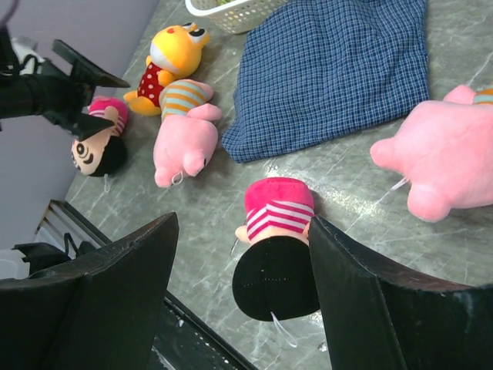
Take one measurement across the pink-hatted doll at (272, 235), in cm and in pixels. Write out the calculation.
True size ~ 16.4 cm
Endpoints: (269, 178), (277, 319)
Size in pixels = sqrt((277 - 269)**2 + (319 - 178)**2) = 141 px
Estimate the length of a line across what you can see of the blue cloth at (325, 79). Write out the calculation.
True size ~ 26.0 cm
Endpoints: (238, 82), (426, 76)
Size in pixels = sqrt((426 - 238)**2 + (82 - 76)**2) = 188 px
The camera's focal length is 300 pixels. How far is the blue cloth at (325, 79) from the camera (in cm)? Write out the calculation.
Depth = focal length * true size / size in pixels = 300 * 26.0 / 188 = 41.5 cm
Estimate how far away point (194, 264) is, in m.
0.485
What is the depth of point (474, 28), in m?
0.366
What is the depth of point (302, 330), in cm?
37.5
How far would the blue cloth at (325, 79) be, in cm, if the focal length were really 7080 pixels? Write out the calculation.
Depth = focal length * true size / size in pixels = 7080 * 26.0 / 188 = 979.1 cm
